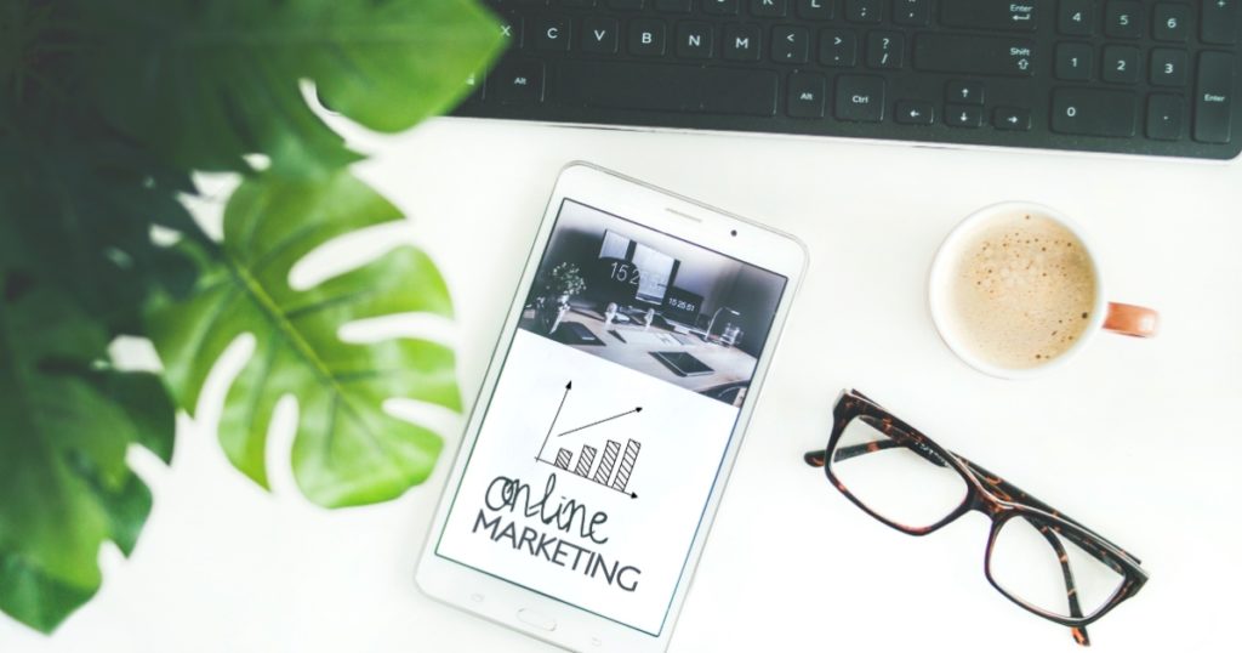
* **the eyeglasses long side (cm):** 14.2
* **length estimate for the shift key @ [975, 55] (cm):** 4.9
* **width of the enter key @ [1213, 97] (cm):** 1.5
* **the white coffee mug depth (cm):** 50.3
